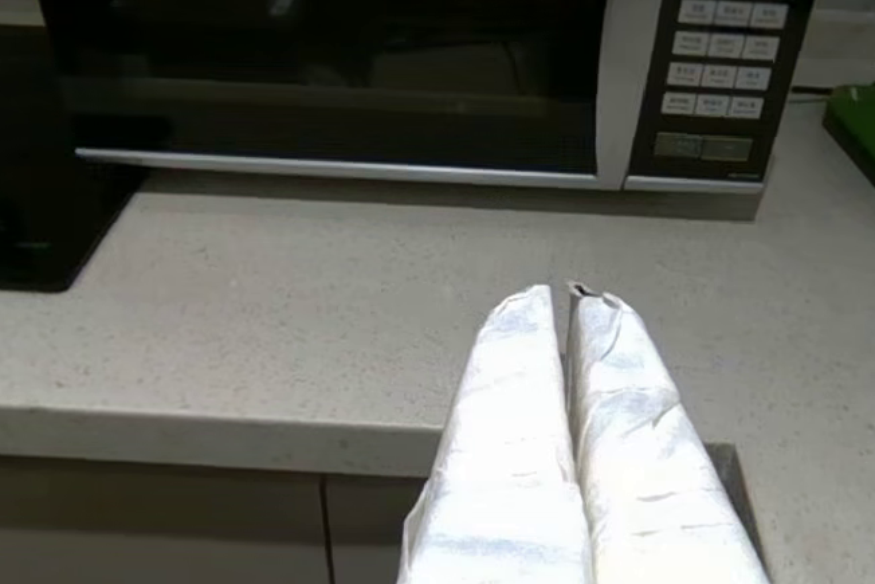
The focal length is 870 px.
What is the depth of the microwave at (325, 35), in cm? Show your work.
Physical size ≈ 47.6 cm
Edge pixels: (50, 35), (803, 35)
Size in pixels = 803 − 50 = 753 px
Depth = focal length × physical size / size in pixels = 870 × 47.6 / 753 = 55.0 cm
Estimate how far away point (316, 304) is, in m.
0.536
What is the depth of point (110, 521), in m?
0.545
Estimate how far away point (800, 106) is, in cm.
80.7
